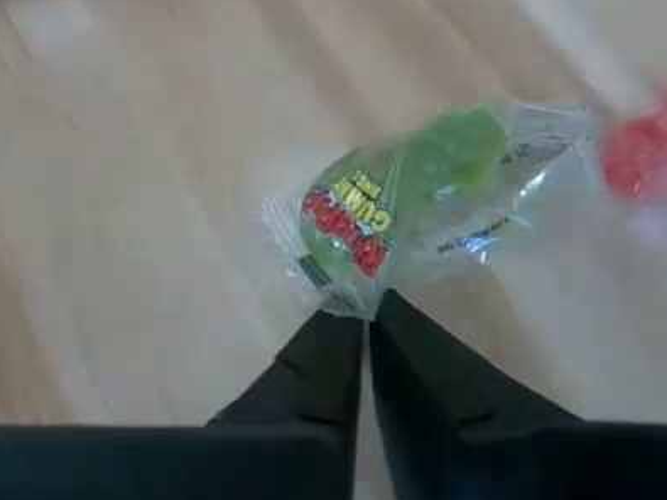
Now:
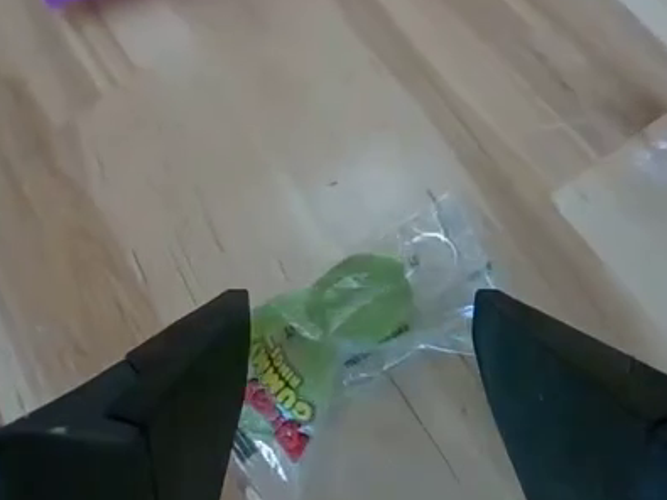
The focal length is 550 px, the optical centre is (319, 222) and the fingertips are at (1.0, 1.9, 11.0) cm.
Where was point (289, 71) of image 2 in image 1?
[200, 67]
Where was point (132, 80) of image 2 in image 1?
[27, 66]
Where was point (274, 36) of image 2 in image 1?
[186, 33]
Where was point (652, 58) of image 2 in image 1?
[563, 78]
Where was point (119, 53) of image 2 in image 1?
[14, 36]
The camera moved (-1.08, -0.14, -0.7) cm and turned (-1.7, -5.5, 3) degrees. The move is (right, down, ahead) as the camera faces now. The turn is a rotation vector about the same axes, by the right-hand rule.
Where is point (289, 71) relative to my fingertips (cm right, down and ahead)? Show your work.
Same point in image 1: (200, 67)
Lens distortion: small
Without the rotation = (200, 67) rotated by (1.7, 5.5, -3) degrees = (245, 57)
Shift in x = 245 − 289 = -44 px
Pixels from centre = 245 − 319 = -74 px
Depth = (focal length × move right − pixels from centre × move ahead) ÷ shift = (550 × (-1.08) − (-74) × (-0.7)) ÷ (-44) = (-594 − 51.8) ÷ (-44) = -645.8 ÷ (-44) = 14.7 cm
Right of the camera = (x − centre x) × depth ÷ focal length = (289 − 319) × 14.7 ÷ 550 = -0.8 cm
Down from the camera = (y − centre y) × depth ÷ focal length = (71 − 222) × 14.7 ÷ 550 = -4.0 cm
From the fingertips = (right, down, depth) − fingertips = (-0.8, -4.0, 14.7) − (1.0, 1.9, 11.0) = (-1.8, -5.9, 3.7) cm
Would the fingertips close on that exact spot? no
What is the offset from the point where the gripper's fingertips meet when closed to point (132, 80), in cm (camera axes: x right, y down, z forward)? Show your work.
Same point in image 1: (27, 66)
Lens distortion: small
Without the rotation = (27, 66) rotated by (1.7, 5.5, -3) degrees = (82, 69)
Shift in x = 82 − 132 = -50 px
Pixels from centre = 82 − 319 = -237 px
Depth = (focal length × move right − pixels from centre × move ahead) ÷ shift = (550 × (-1.08) − (-237) × (-0.7)) ÷ (-50) = (-594 − 165.9) ÷ (-50) = -759.9 ÷ (-50) = 15.2 cm
Right of the camera = (x − centre x) × depth ÷ focal length = (132 − 319) × 15.2 ÷ 550 = -5.2 cm
Down from the camera = (y − centre y) × depth ÷ focal length = (80 − 222) × 15.2 ÷ 550 = -3.9 cm
From the fingertips = (right, down, depth) − fingertips = (-5.2, -3.9, 15.2) − (1.0, 1.9, 11.0) = (-6.2, -5.8, 4.2) cm
Would the fingertips close on that exact spot? no
